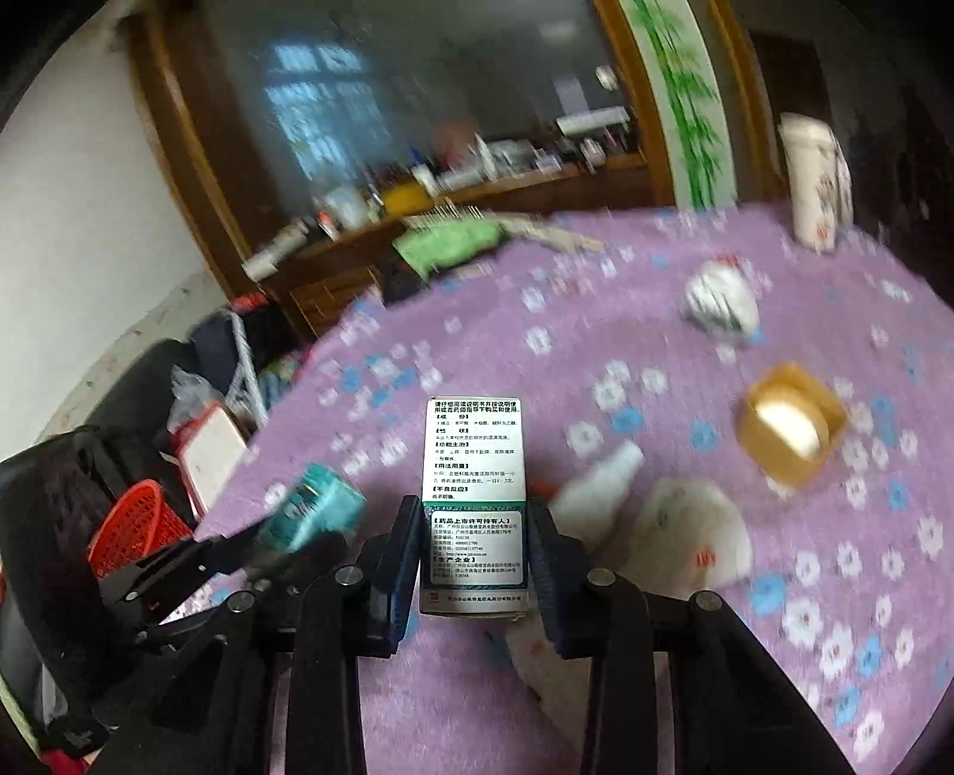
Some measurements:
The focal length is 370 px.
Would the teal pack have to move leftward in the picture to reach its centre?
No.
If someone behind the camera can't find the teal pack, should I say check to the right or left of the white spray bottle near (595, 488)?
Left.
